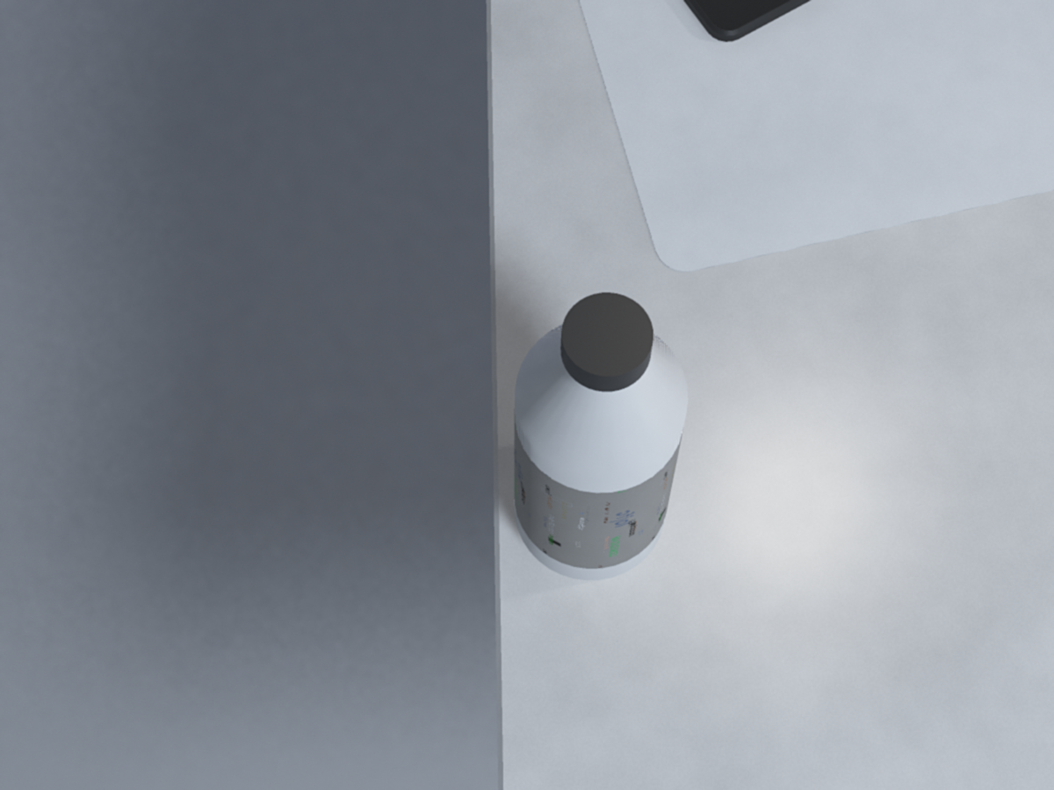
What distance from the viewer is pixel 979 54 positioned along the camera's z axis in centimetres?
92.3

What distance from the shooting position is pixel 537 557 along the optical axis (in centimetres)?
83.1

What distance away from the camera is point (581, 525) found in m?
0.770

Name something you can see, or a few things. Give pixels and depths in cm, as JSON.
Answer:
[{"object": "bottle", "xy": [596, 439], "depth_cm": 71.1}]

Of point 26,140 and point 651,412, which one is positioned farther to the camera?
point 26,140

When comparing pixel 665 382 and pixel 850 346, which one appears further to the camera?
pixel 850 346

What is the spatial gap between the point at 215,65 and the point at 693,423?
1.096m

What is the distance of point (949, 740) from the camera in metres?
0.806

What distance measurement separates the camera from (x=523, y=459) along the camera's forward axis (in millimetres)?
752

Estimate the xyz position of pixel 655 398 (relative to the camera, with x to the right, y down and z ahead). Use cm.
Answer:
(4.3, 0.1, 71.1)

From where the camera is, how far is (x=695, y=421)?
0.856 m

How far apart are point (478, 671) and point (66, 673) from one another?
320mm

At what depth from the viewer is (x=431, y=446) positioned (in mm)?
1717

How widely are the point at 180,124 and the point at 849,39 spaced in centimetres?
101.0

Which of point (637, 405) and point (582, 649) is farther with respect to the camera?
point (582, 649)

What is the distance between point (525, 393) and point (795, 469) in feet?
0.546

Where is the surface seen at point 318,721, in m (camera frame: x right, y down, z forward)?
(-0.161, 0.251, 1.628)

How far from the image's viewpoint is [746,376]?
864 mm
